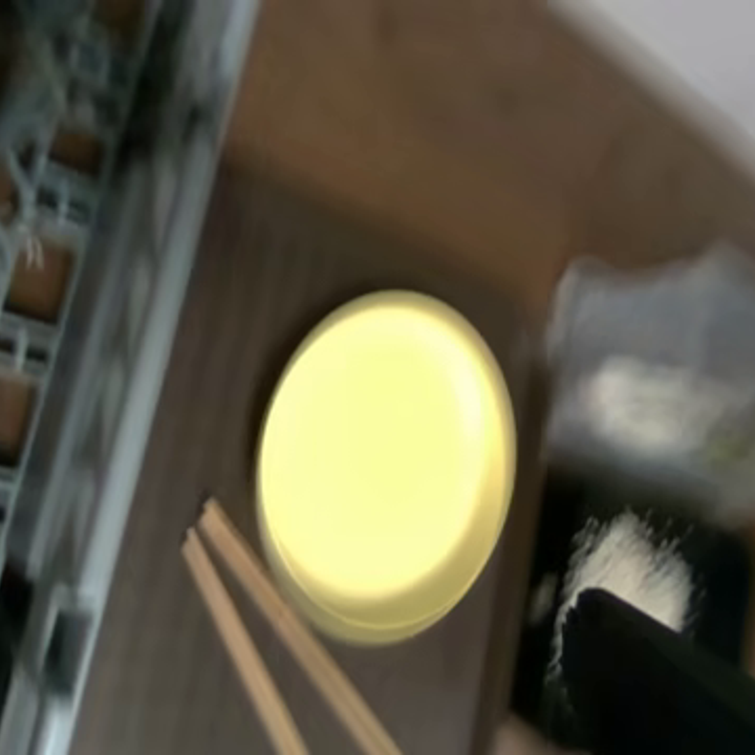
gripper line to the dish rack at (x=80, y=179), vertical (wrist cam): up by 0.020 metres
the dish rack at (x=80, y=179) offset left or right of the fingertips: left by 0.088 metres
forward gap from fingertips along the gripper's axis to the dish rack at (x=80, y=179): 0.230 metres
